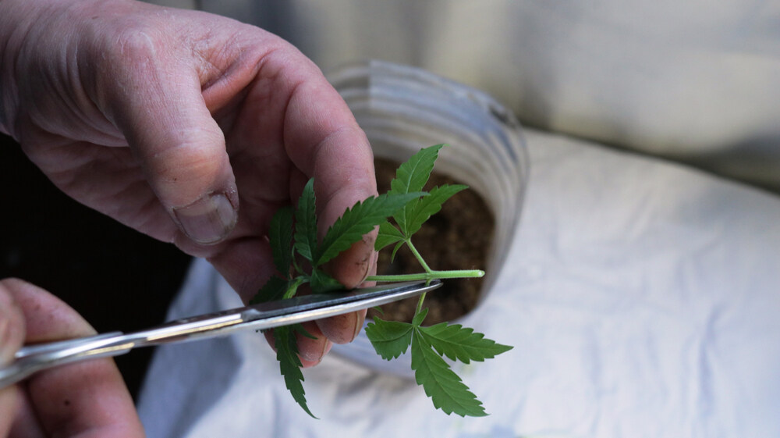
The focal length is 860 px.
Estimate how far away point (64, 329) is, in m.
0.267
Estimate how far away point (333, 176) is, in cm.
26.3
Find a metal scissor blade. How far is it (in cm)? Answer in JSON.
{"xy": [281, 313], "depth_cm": 24.0}
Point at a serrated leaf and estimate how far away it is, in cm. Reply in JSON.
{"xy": [360, 223], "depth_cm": 22.9}
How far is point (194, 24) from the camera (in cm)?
28.2
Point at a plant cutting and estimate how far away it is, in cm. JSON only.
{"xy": [381, 332], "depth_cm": 25.0}
